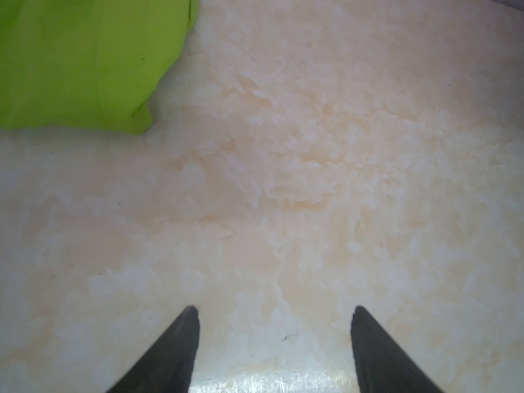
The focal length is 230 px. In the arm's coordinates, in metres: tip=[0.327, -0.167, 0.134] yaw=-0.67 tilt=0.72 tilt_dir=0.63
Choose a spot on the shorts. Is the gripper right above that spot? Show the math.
Shorts: at (56, 59)
Where the gripper would land: (242, 278)
Error right in the image ≈ -0.148 m
Error up in the image ≈ 0.157 m
Image right, in the arm's axes = (cos(yaw), sin(yaw)) = (cos(-0.67), sin(-0.67)) = (0.784, -0.621)
Image up, in the arm's axes = (-sin(yaw), cos(yaw)) = (0.621, 0.784)
Move = error right × image right + error up × image up = -0.148 × (0.784, -0.621) + 0.157 × (0.621, 0.784) = (-0.019, 0.215) m
Target = tip + move = (0.327, -0.167) + (-0.019, 0.215) = (0.308, 0.048) m
Distance to move = √((-0.019)² + 0.215²) = 0.216 m
Lined up (within 0.02 m)? 0.216 ≥ 0.02, so no
